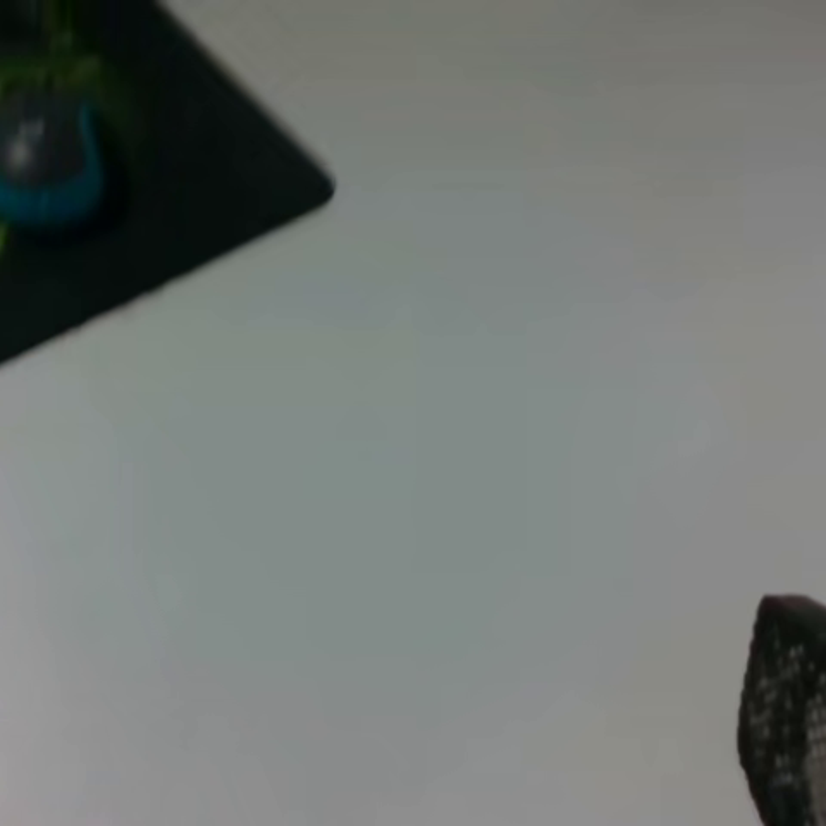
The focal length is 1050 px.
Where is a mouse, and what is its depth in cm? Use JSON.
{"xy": [36, 138], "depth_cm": 48.4}
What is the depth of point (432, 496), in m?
0.418
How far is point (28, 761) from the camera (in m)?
0.360
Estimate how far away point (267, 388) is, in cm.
45.2
